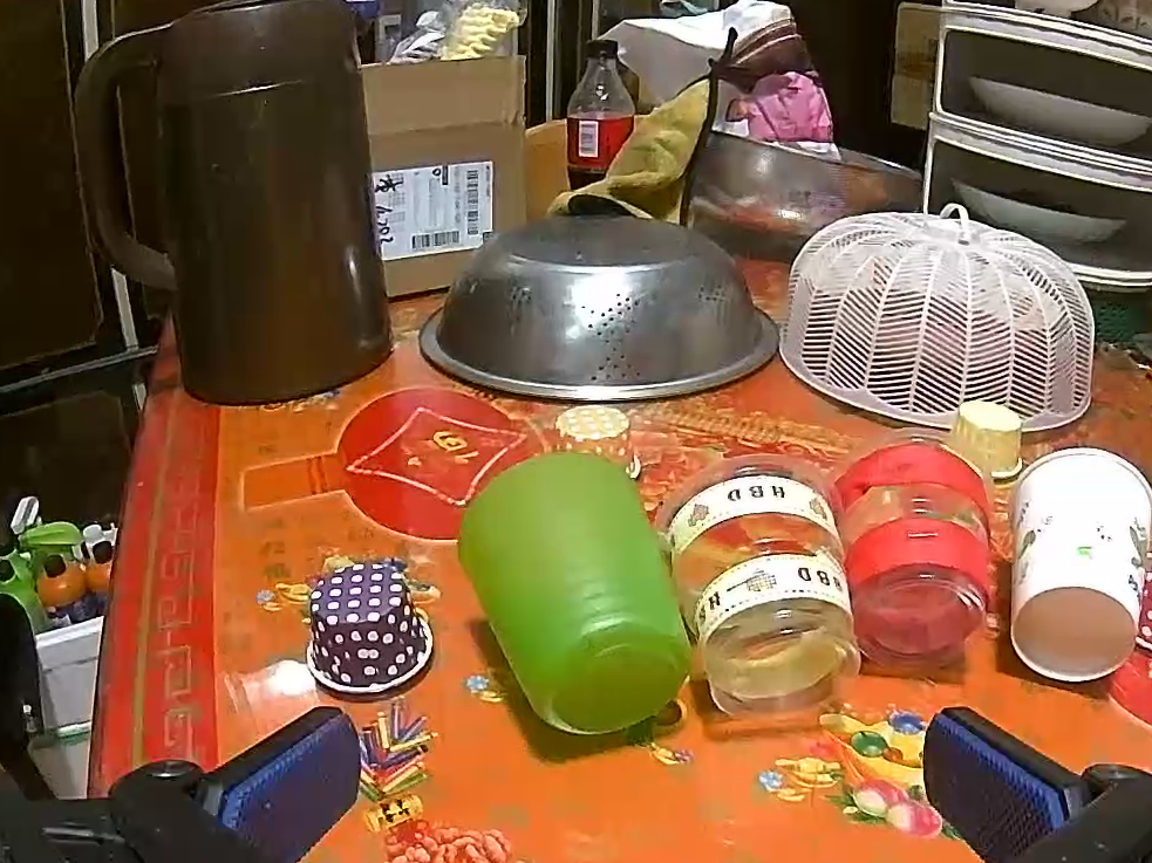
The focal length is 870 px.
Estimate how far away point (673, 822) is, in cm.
26.8
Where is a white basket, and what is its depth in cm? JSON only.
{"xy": [917, 316], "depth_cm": 48.3}
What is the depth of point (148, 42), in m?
0.403
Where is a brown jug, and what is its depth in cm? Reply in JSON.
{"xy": [272, 274], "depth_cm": 48.9}
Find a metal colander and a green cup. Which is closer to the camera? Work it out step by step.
Metal colander: at (591, 310), depth ≈ 53.0 cm
Green cup: at (558, 549), depth ≈ 28.3 cm
Depths: 28.3 < 53.0
Answer: green cup
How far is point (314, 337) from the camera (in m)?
0.518
